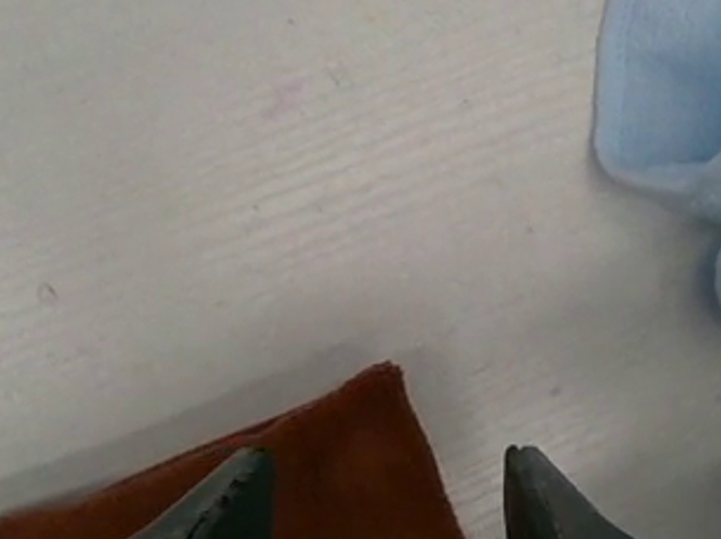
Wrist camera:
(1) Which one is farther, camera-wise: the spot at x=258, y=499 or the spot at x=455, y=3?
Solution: the spot at x=455, y=3
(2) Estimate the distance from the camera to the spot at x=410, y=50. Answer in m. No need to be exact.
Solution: 0.24 m
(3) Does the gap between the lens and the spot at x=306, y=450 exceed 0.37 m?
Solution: no
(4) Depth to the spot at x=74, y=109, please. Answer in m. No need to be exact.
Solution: 0.23 m
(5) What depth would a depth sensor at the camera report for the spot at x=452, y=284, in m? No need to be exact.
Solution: 0.24 m
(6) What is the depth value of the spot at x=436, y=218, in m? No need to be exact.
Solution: 0.24 m
